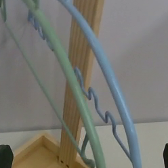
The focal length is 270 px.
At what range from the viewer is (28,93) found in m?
0.75

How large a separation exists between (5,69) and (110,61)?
0.27 m

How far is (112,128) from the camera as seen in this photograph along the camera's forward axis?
0.87m

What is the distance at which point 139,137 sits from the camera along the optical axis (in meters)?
0.87

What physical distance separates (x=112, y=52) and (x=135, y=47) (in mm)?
63

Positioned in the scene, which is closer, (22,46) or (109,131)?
(22,46)

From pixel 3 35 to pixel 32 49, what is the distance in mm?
75

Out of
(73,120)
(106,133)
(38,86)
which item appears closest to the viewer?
(73,120)

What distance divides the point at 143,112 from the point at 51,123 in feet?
1.03

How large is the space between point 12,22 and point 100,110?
1.190 feet

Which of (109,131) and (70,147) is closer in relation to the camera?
(70,147)

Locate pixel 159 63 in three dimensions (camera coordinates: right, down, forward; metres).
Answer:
(0.216, -0.058, 0.763)

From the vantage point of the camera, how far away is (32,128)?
0.84 m

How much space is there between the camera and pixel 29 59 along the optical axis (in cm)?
67.1

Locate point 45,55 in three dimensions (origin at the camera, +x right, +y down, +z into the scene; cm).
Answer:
(-9.5, -6.8, 67.2)

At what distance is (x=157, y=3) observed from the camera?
2.086 feet

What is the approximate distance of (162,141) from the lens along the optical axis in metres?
0.87

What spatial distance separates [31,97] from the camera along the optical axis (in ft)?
2.48

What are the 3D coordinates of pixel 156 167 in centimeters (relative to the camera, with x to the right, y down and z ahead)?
(22.1, 25.5, 78.0)

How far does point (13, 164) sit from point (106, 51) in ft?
1.30

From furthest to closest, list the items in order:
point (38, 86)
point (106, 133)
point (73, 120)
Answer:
point (106, 133) > point (38, 86) > point (73, 120)

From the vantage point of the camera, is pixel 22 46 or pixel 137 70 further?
pixel 137 70

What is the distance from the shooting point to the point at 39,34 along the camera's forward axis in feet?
2.06
